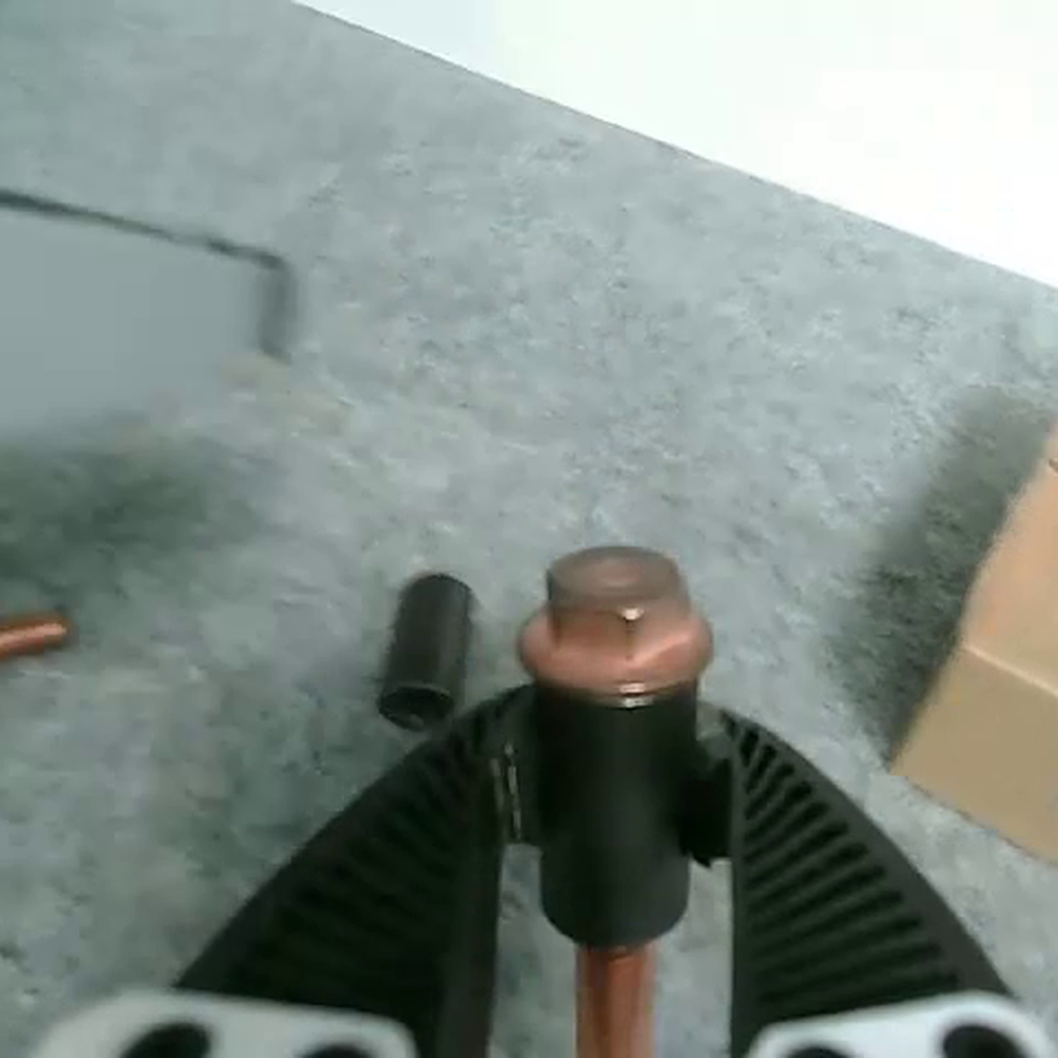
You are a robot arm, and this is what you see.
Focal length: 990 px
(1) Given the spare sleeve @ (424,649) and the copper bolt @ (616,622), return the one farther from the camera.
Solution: spare sleeve
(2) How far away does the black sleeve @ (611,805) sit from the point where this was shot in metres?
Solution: 0.103
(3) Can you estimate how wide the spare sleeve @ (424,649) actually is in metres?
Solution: 0.017
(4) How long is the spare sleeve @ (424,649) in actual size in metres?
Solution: 0.039
